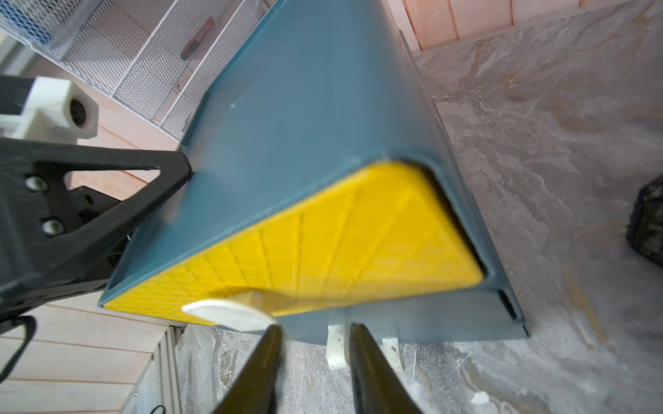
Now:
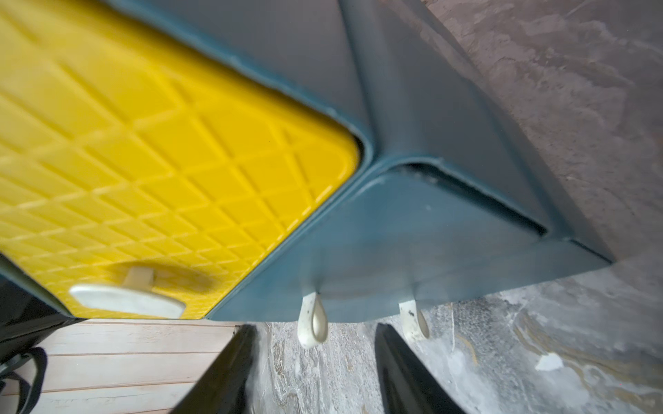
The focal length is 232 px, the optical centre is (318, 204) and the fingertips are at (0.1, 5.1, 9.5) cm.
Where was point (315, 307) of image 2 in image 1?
[348, 337]
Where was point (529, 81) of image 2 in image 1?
[494, 195]
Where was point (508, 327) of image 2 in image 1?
[456, 369]
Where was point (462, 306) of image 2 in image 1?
[424, 347]
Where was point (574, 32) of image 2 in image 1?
[526, 176]
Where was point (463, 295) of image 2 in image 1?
[432, 340]
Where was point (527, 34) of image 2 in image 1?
[498, 162]
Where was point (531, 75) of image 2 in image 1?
[497, 192]
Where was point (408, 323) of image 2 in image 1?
[390, 356]
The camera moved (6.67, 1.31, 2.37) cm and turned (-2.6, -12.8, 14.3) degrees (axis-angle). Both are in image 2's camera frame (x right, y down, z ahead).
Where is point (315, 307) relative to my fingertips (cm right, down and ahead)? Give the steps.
In image 1: (348, 337)
Lens distortion: small
Corrected for the turn = (348, 337) rotated by (2.6, 12.8, -14.3) degrees = (434, 314)
Disparity in x = 434 − 315 = 119 px
Pixels from centre = 434 − 318 = 116 px
Depth = (focal length × move right − pixels from centre × move ahead) ÷ disparity = (232 × 6.67 − 116 × 2.37) ÷ 119 = (1547.44 − 274.92) ÷ 119 = 1272.52 ÷ 119 = 10.7 cm
Right of the camera ≈ -0.1 cm
Down from the camera ≈ 4.5 cm
From the fingertips = (right, down, depth) − fingertips = (-0.1, 4.5, 10.7) − (0.1, 5.1, 9.5) = (-0.2, -0.6, 1.2) cm
If I closed now, would that point be between the fingertips? maybe
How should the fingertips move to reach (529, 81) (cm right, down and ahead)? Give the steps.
In image 1: (494, 195)
Lens distortion: small
Corrected for the turn = (494, 195) rotated by (2.6, 12.8, -14.3) degrees = (584, 120)
Disparity in x = 584 − 529 = 55 px
Pixels from centre = 584 − 318 = 266 px
Depth = (focal length × move right − pixels from centre × move ahead) ÷ disparity = (232 × 6.67 − 266 × 2.37) ÷ 55 = (1547.44 − 630.42) ÷ 55 = 917.02 ÷ 55 = 16.7 cm
Right of the camera ≈ 15.3 cm
Down from the camera ≈ -8.3 cm
From the fingertips = (right, down, depth) − fingertips = (15.3, -8.3, 16.7) − (0.1, 5.1, 9.5) = (15.2, -13.4, 7.2) cm
If I closed now, would that point be between the fingertips? no
